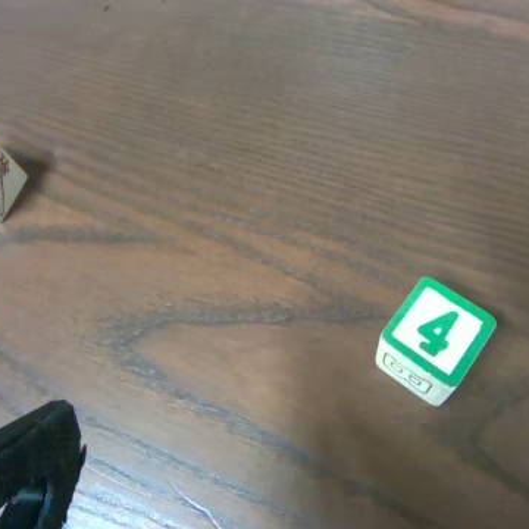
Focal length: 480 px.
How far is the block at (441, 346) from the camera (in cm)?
15.1
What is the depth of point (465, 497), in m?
0.163
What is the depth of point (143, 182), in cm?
23.6
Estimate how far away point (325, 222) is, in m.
0.218
